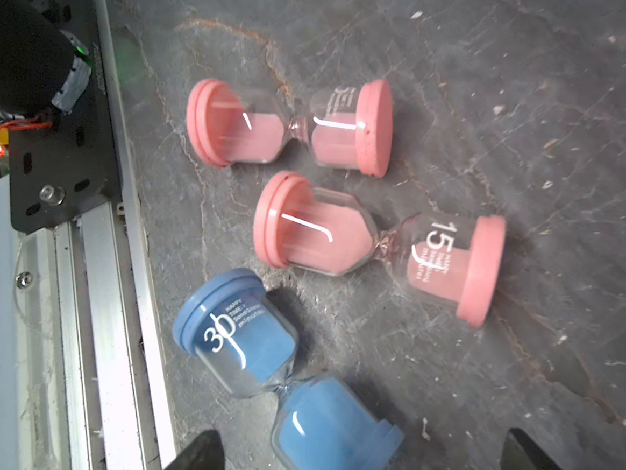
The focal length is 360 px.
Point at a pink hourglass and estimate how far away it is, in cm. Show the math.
Pixel: (316, 230)
Opposite edges: (257, 205), (497, 274)
Size in the image = √((497 - 257)² + (274 - 205)²) = 250 px
True size ≈ 10.1 cm
Distance from the camera = focal length × true size / size in the image = 360 × 10.1 / 250 = 14.5 cm
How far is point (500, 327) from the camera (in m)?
0.17
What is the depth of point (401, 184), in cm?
19.4
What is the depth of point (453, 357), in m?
0.17
